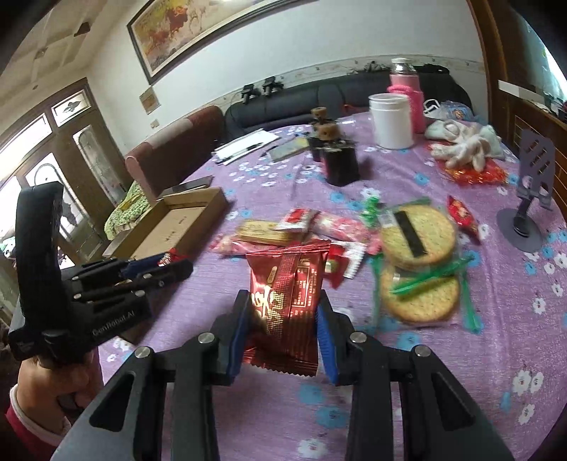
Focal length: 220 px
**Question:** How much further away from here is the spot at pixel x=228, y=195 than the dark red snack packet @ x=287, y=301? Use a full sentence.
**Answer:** The distance from the camera to the spot at pixel x=228, y=195 minus the distance to the dark red snack packet @ x=287, y=301 comes out to 12.6 inches.

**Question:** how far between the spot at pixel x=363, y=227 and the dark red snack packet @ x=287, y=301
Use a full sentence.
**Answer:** The distance separating the spot at pixel x=363, y=227 and the dark red snack packet @ x=287, y=301 is roughly 6.2 inches.

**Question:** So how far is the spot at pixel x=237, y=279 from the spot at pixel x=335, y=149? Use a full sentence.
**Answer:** Going straight from the spot at pixel x=237, y=279 to the spot at pixel x=335, y=149 covers 9.0 inches.

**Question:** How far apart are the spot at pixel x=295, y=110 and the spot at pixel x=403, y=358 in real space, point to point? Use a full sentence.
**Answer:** A string stretched from the spot at pixel x=295, y=110 to the spot at pixel x=403, y=358 would measure 61.6 inches.

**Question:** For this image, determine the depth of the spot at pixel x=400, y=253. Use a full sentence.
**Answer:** From where the picture was taken, the spot at pixel x=400, y=253 is about 6.6 inches away.

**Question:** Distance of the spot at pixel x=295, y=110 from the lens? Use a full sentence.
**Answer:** Along the camera's viewing axis, the spot at pixel x=295, y=110 is 52.1 inches out.

